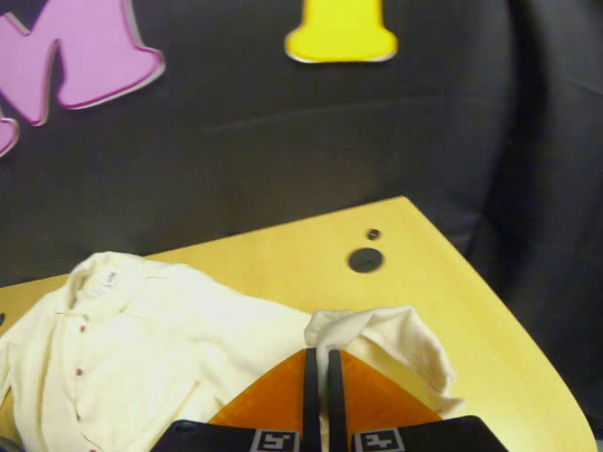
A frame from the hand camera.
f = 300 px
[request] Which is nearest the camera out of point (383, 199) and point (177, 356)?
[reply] Point (177, 356)
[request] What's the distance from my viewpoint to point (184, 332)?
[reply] ~29.9 centimetres
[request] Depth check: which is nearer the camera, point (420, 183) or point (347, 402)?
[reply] Point (347, 402)
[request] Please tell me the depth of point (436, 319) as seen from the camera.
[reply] ~28.7 centimetres
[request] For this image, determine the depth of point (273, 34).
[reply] ~29.4 centimetres
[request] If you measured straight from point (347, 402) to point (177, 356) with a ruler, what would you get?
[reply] ~25.5 centimetres
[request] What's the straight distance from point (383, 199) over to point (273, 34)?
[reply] ~38.4 centimetres
